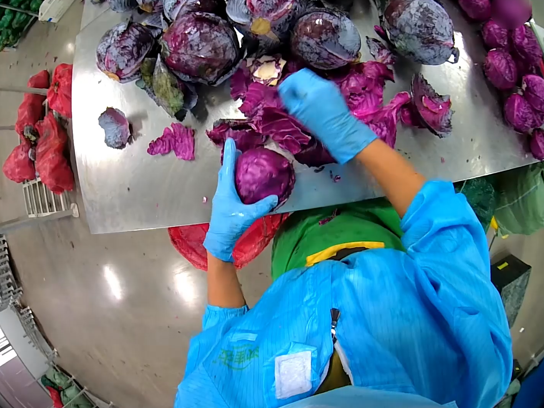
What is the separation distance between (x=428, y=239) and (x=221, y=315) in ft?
1.102

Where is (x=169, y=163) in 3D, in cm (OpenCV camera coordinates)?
(-23.3, -9.3, 49.9)

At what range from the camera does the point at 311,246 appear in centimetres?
44.0

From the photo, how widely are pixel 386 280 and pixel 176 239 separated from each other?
2.142 feet

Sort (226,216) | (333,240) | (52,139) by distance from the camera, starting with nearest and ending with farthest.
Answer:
(226,216), (333,240), (52,139)

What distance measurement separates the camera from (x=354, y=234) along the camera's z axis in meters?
0.414

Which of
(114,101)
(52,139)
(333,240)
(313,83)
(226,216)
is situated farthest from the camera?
(52,139)

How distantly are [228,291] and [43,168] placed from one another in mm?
2104

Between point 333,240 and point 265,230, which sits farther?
point 265,230

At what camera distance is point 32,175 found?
1430 millimetres

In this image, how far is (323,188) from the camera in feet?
1.523

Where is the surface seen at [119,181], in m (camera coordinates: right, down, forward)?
(-0.404, -0.055, 0.533)

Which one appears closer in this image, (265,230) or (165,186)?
(165,186)

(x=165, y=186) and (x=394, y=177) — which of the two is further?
(x=165, y=186)

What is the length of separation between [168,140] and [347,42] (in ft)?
1.373

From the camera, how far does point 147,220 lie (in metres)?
0.538

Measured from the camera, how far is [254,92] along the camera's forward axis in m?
0.417

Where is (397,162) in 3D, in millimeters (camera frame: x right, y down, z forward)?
(173, -54, 287)

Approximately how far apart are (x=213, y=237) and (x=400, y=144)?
39.0 centimetres

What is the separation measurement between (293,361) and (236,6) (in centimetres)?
47.4

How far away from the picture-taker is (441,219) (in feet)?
0.767

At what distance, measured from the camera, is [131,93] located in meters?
0.476

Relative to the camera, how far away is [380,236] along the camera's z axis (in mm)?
407
